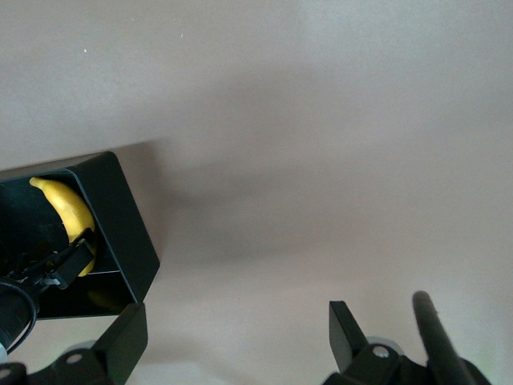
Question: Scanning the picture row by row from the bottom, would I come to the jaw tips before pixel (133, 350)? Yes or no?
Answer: No.

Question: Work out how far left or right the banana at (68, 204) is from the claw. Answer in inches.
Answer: It's 10.6 inches to the left.

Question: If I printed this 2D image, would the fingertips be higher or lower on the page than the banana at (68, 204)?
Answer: In the 2D image, the fingertips appear lower than the banana at (68, 204).

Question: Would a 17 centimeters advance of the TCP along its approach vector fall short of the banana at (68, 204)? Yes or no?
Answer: yes

